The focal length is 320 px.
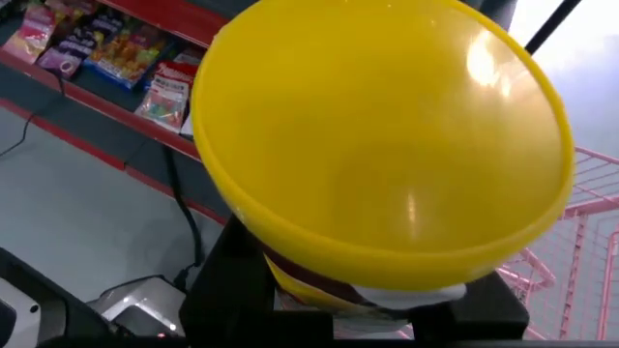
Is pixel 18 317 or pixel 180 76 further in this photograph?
pixel 180 76

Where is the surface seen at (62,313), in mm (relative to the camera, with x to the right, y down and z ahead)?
(-268, 154, 345)

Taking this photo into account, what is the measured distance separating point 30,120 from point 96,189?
395 mm

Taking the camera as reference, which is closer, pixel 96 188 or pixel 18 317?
pixel 18 317

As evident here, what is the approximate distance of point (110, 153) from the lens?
3.826 ft

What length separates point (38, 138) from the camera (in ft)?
4.148

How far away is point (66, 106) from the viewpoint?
1231 mm

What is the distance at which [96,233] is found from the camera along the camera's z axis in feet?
3.734

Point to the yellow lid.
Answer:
(388, 126)

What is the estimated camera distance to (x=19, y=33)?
33.35 inches

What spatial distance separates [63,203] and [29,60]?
22.22 inches

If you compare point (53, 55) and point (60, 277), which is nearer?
point (53, 55)

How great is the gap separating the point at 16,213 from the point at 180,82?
94.0 centimetres

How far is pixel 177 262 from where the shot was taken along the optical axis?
3.637 ft

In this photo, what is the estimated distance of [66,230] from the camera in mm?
1142

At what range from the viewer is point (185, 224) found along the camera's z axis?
1151 mm

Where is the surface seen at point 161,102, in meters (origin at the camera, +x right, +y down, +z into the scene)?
(-0.352, -0.170, 0.761)

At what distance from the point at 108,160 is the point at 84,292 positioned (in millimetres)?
465
